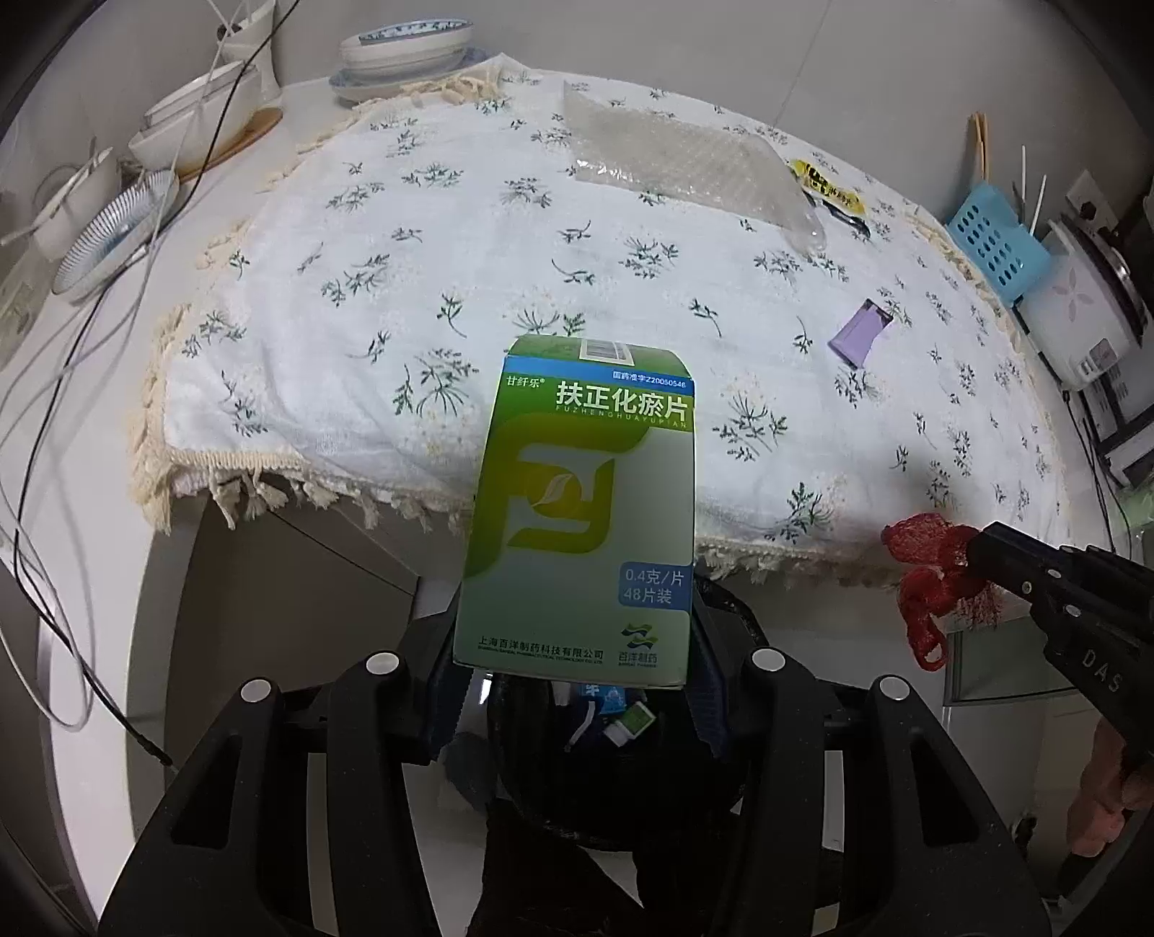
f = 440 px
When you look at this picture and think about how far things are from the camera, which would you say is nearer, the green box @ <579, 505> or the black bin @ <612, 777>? the green box
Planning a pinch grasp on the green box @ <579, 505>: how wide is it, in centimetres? 4.6 centimetres
